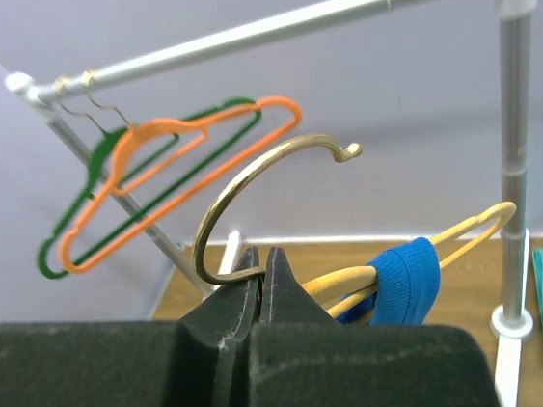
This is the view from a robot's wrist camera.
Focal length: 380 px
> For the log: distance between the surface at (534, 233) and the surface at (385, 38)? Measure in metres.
0.461 m.
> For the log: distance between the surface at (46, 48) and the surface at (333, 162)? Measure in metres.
0.542 m.
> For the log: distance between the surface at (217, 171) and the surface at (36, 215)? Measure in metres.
0.397 m.
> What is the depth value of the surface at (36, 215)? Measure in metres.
0.719 m.
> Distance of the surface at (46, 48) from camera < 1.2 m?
Yes.
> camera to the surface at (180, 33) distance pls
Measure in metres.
0.573 m.
